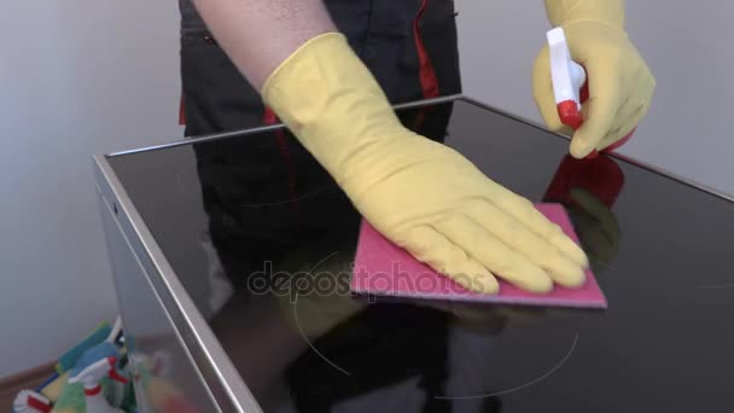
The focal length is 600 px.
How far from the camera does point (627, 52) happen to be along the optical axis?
70 centimetres

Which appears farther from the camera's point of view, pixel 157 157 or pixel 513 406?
pixel 157 157

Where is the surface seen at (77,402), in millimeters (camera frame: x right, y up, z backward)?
(-547, -371, -1134)

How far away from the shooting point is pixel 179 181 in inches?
26.5

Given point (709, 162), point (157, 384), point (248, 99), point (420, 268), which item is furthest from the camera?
point (709, 162)

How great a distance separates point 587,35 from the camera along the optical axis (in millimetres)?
721

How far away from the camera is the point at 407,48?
897 mm

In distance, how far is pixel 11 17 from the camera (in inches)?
43.6

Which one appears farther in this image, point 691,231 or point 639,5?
point 639,5

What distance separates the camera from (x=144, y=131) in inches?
50.7

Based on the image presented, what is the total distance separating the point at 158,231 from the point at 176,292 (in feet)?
0.38

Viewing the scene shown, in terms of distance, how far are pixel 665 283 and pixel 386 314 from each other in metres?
0.24

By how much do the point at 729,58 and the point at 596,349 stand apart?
99 cm

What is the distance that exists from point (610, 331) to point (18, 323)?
1.31m

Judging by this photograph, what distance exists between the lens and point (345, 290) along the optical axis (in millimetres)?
479

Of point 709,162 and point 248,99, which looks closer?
point 248,99

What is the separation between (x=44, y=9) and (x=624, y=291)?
113cm

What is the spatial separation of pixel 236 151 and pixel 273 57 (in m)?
0.23

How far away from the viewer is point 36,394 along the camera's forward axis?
121cm

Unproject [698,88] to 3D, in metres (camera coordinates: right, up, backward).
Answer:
(0.68, 0.24, -1.24)

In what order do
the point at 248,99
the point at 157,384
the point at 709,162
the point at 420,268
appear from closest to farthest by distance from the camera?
the point at 420,268
the point at 157,384
the point at 248,99
the point at 709,162

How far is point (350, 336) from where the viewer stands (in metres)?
0.43

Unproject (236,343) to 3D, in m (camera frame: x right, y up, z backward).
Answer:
(-0.09, -0.09, -0.41)
